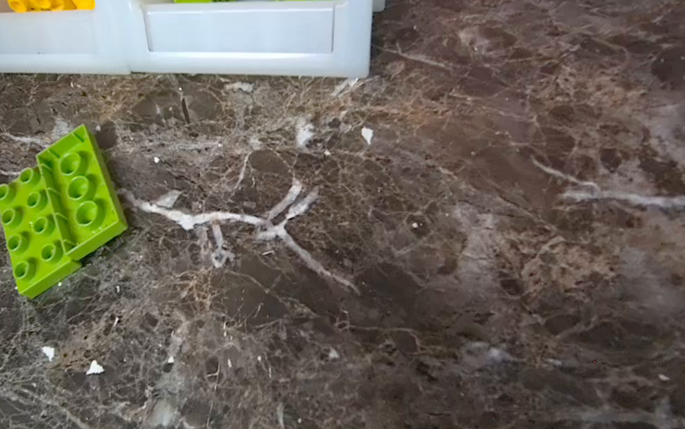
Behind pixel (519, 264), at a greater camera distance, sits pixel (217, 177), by 3.0 centimeters.
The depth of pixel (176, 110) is 24.6 centimeters.
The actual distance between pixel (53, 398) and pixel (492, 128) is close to 23.1 centimeters.
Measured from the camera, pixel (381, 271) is 20.2 centimeters away.
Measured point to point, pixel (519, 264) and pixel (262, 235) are 10.7 centimeters apart.
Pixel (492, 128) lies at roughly 22.0 centimeters from the camera.
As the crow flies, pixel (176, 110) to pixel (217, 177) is 4.9 centimeters.
